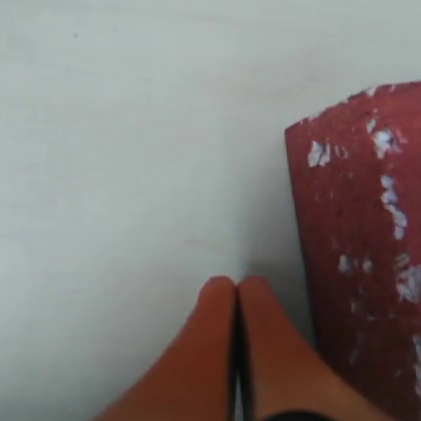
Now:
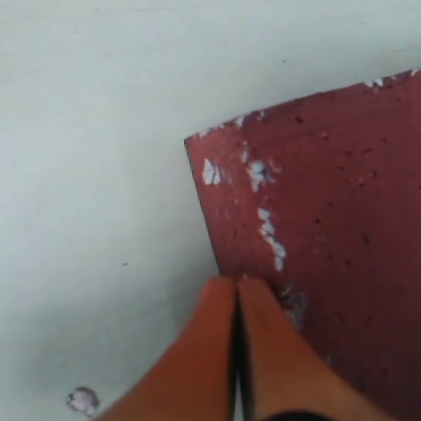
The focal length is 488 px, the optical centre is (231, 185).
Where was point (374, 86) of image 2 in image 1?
moved
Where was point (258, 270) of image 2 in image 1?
moved
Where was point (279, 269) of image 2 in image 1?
moved
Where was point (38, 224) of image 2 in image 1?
hidden
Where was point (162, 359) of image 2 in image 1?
on the gripper
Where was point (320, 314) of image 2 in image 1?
moved
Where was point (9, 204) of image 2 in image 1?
hidden
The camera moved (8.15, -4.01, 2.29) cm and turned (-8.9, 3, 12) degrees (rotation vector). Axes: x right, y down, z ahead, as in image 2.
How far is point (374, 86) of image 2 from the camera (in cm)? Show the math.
In image 1: it moved, so can't triangulate
Depth by eye ≈ 11.8 cm
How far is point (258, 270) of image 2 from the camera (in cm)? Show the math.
In image 1: it moved, so can't triangulate
Depth by eye ≈ 12.2 cm
